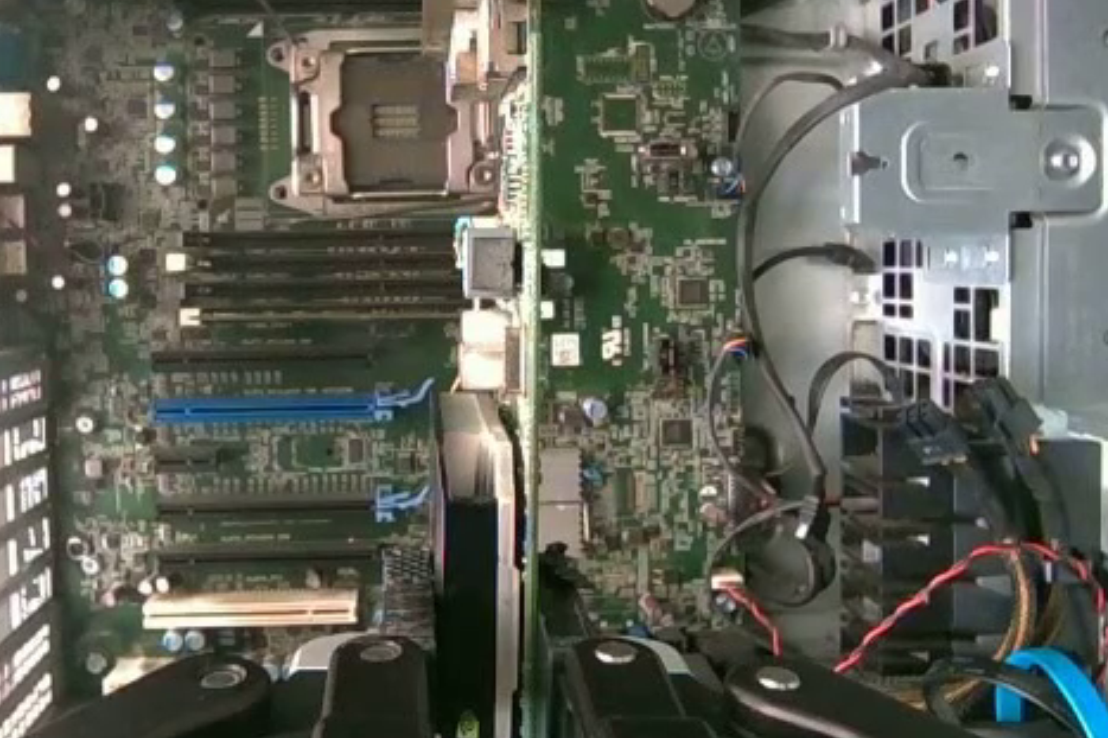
the metal bracket @ [940, 164] distance to camera ... 0.31 metres
width across the metal bracket @ [940, 164] ... 0.05 metres
real length of the metal bracket @ [940, 164] ... 0.09 metres
